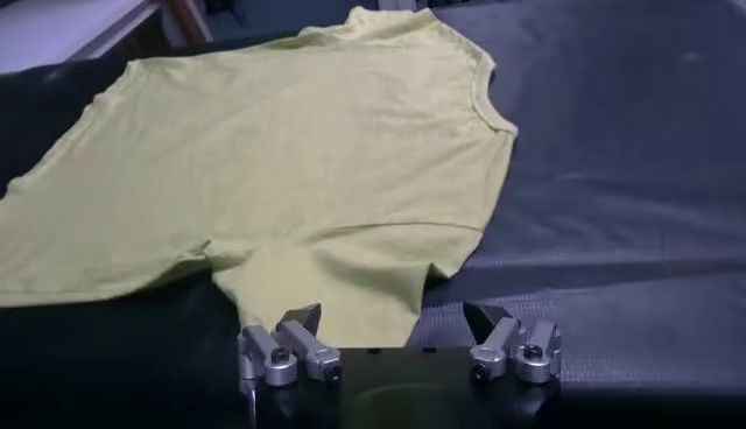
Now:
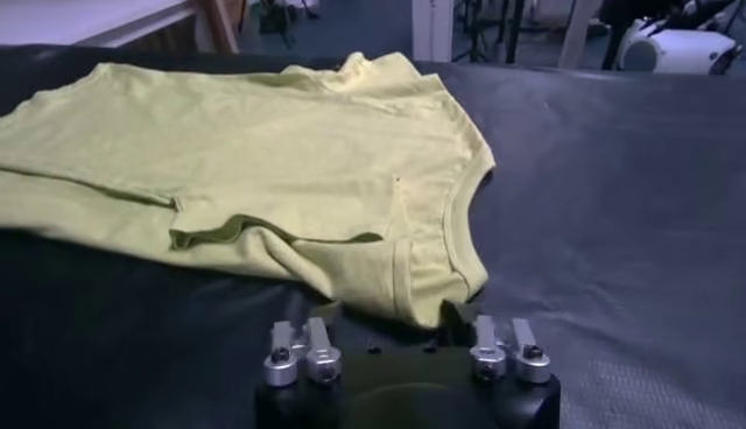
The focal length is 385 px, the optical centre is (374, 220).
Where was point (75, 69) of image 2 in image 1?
[91, 82]
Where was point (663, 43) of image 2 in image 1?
out of view
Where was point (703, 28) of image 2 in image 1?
out of view
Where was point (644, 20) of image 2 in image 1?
out of view
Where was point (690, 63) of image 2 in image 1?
out of view
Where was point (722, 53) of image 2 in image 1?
out of view
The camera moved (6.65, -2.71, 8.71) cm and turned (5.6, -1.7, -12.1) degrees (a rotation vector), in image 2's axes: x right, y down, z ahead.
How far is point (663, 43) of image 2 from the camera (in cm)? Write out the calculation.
Same point in image 1: out of view, so can't triangulate
Depth: about 214.2 cm
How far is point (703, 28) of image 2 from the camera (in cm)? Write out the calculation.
Same point in image 1: out of view, so can't triangulate
Depth: about 219.7 cm
